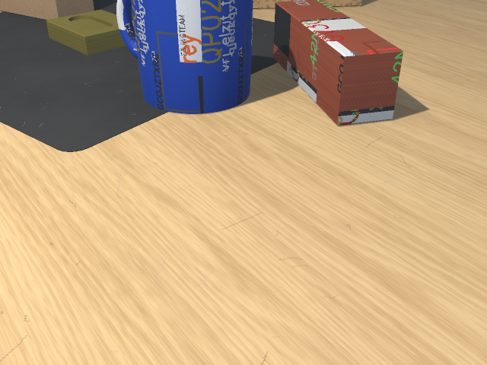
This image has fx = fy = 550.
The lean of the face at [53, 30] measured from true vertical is 0°.
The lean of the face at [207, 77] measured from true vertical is 2°.
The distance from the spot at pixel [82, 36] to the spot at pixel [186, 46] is 5.9 inches.
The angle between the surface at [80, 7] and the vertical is 0°.
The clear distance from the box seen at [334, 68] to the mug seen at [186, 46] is 1.3 inches.
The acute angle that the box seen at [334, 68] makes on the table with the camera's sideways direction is 75°.
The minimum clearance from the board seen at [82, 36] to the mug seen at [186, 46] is 2.2 inches.
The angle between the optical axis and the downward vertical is 58°.
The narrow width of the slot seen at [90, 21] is 0.8 inches.
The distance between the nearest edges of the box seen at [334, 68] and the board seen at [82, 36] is 4.5 inches.
